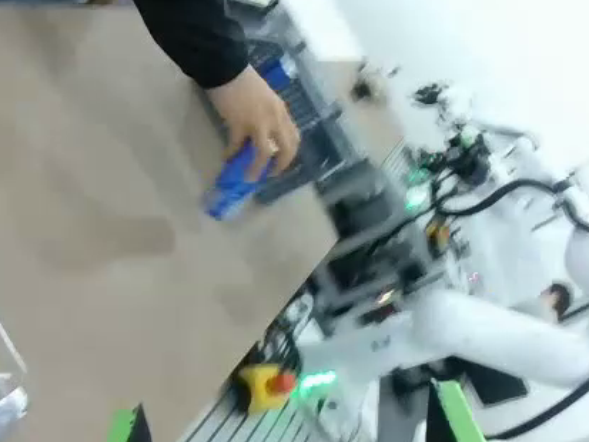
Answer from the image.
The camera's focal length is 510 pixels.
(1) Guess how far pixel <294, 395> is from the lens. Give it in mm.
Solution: Its depth is about 1038 millimeters.
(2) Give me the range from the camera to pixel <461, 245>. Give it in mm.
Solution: That's 2778 millimeters.
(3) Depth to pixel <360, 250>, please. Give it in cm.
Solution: Maybe 324.0 centimeters.
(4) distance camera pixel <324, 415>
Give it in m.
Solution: Depth: 1.042 meters.
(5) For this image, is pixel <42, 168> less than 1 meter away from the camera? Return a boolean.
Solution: true
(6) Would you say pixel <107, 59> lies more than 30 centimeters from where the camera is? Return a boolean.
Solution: true
